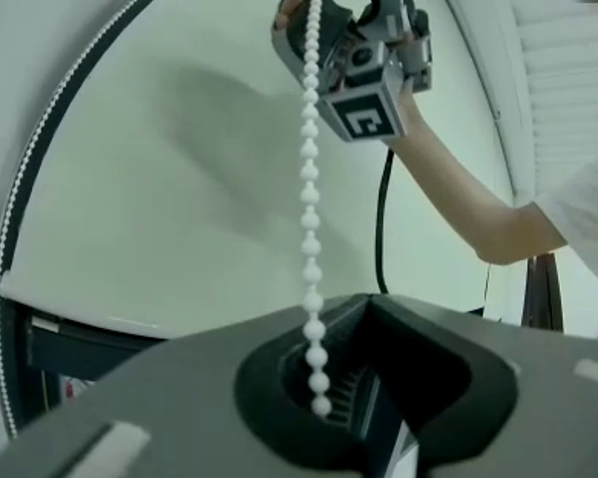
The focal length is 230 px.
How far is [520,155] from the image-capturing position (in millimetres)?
1520

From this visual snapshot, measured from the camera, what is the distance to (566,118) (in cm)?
95.2

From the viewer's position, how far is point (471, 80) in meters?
0.79

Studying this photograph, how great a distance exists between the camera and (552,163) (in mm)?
1566

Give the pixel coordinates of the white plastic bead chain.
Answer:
(308, 209)

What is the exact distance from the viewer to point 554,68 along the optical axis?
2.182 feet

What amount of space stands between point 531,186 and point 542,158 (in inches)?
25.08

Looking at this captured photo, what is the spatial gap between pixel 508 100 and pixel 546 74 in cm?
42.7

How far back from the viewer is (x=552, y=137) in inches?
48.74

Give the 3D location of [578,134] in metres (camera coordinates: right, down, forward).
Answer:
(2.583, -0.858, 0.990)

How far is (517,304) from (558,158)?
5.971 ft

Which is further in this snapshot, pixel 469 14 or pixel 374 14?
pixel 469 14

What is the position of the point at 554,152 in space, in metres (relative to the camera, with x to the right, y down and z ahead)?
(2.742, -0.817, 1.406)

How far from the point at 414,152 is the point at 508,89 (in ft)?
5.40

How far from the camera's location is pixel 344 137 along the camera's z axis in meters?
0.20

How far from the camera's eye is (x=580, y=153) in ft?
3.85

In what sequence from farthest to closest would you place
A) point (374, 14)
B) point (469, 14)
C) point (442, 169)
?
point (469, 14) → point (442, 169) → point (374, 14)
